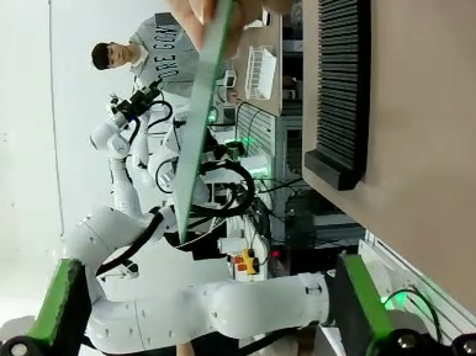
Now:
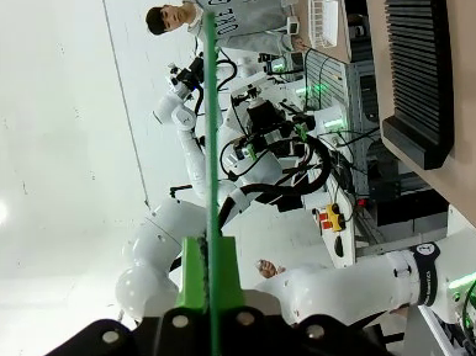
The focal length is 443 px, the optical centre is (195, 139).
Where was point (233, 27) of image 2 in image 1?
[174, 73]
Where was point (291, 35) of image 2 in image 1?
[227, 87]
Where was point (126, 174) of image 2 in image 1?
[45, 204]
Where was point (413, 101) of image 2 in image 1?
[334, 135]
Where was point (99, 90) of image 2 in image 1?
[31, 117]
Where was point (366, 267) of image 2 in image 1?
[280, 283]
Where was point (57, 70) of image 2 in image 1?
out of view
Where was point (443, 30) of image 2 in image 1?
[365, 72]
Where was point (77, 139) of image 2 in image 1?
[2, 162]
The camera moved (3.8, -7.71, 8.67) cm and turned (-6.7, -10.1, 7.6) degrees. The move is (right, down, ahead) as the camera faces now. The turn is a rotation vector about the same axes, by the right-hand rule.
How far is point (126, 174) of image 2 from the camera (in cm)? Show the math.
Match in image 1: (45, 204)
Lens distortion: too large to triangulate
Depth by eye ≈ 564.0 cm
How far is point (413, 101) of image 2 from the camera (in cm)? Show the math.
Match in image 1: (334, 135)
Lens distortion: too large to triangulate
Depth by eye ≈ 61.8 cm
